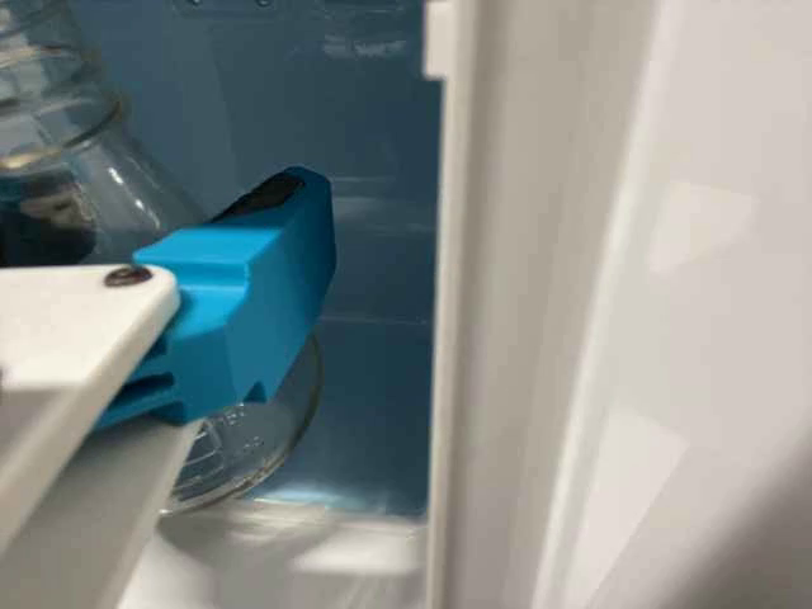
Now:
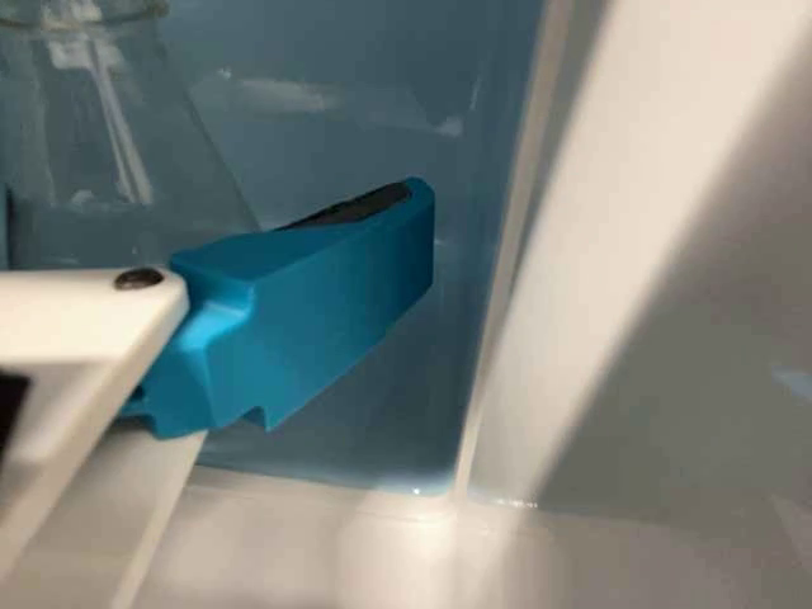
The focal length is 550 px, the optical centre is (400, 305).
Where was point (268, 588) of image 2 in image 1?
[284, 588]
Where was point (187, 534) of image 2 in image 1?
[221, 551]
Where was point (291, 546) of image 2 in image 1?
[302, 557]
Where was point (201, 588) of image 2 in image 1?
[232, 589]
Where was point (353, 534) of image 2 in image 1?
[351, 548]
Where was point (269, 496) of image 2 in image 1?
[285, 521]
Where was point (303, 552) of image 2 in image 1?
[312, 561]
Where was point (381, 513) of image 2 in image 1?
[374, 531]
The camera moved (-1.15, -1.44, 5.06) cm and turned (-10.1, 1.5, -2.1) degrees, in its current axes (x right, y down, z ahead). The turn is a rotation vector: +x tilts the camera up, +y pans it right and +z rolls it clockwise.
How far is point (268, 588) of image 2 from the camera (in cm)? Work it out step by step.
In image 1: (284, 588)
Lens distortion: small
Without the rotation = (284, 588) rotated by (10.1, -1.5, 2.1) degrees = (269, 471)
Shift in y = 471 - 588 = -117 px
Pixels from centre = 471 - 305 = 166 px
Depth = (focal length * move down - pixels from centre * move ahead) / shift = (550 * (-1.44) - 166 * 5.06) / (-117) = (-792 - 839.96) / (-117) = -1631.96 / (-117) = 13.9 cm
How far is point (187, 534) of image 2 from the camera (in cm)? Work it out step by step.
In image 1: (221, 551)
Lens distortion: small
Without the rotation = (221, 551) rotated by (10.1, -1.5, 2.1) degrees = (209, 437)
Shift in y = 437 - 534 = -97 px
Pixels from centre = 437 - 305 = 132 px
Depth = (focal length * move down - pixels from centre * move ahead) / shift = (550 * (-1.44) - 132 * 5.06) / (-97) = (-792 - 667.92) / (-97) = -1459.92 / (-97) = 15.1 cm
